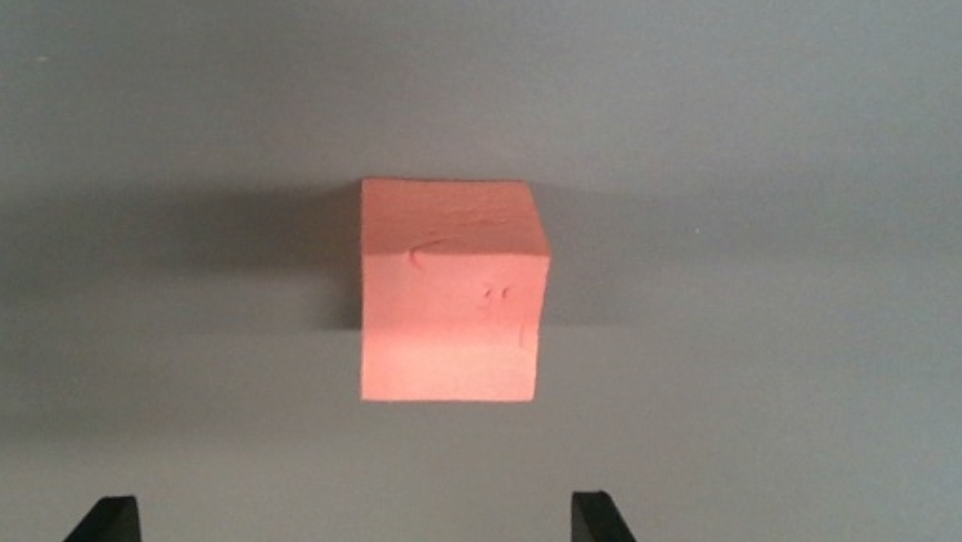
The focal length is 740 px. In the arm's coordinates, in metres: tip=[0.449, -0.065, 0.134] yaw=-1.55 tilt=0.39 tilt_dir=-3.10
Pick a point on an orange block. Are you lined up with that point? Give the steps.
Orange block: at (449, 290)
Where the gripper would land: (368, 291)
Offset right in the picture: about 0.026 m
Offset up in the picture: about 0.000 m
Picture right, in the arm's axes = (cos(yaw), sin(yaw)) = (cos(-1.55), sin(-1.55)) = (0.021, -1.000)
Picture up, in the arm's axes = (-sin(yaw), cos(yaw)) = (1.000, 0.021)
Move = offset right * picture right + offset up * picture up = 0.026 * (0.021, -1.000) + 0.000 * (1.000, 0.021) = (0.001, -0.026) m
Target = tip + move = (0.449, -0.065) + (0.001, -0.026) = (0.450, -0.091) m
Length of the move = sqrt(0.001^2 + (-0.026)^2) = 0.026 m
Lined up (within 0.02 m)? 0.026 >= 0.02, so no
